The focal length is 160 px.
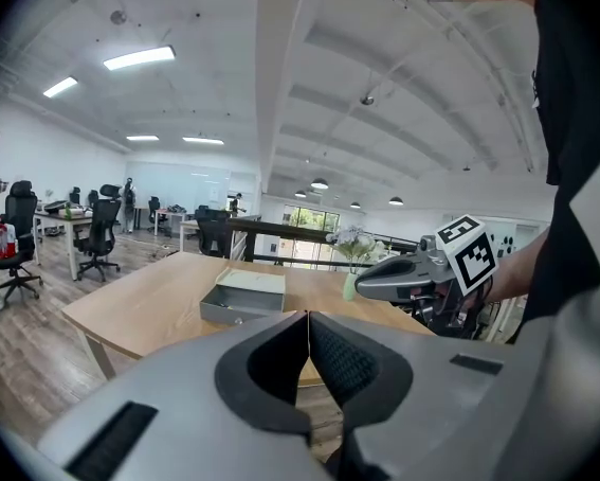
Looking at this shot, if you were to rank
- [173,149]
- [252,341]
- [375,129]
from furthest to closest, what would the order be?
[173,149] > [375,129] > [252,341]

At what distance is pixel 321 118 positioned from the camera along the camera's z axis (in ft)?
11.034

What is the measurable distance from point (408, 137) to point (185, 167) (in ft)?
22.164

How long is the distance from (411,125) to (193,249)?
19.774 ft

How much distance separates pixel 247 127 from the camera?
4129mm

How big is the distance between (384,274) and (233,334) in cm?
23.1

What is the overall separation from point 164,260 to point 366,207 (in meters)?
6.860

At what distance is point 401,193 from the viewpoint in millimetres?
5620

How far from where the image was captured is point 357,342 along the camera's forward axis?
6.7 centimetres

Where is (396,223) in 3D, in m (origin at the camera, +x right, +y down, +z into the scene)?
(4.011, -0.716, 6.012)

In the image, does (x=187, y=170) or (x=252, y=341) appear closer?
(x=252, y=341)

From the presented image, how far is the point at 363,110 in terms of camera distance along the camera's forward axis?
2859 mm

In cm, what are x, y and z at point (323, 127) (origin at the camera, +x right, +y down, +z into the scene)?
(59.7, -302.0, 370.8)

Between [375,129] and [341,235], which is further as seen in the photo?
[375,129]

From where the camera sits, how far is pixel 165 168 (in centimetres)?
413.9

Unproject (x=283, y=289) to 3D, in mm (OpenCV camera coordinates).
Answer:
(-61, 175, 556)

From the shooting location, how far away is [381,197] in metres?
6.023

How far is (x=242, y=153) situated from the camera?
4.782m

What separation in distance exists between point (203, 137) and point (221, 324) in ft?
16.753

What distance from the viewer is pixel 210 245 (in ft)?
7.418

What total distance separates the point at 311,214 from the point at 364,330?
639.8cm

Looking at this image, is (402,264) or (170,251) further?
(170,251)

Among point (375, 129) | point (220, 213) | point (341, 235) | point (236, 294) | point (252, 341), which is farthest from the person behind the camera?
point (375, 129)
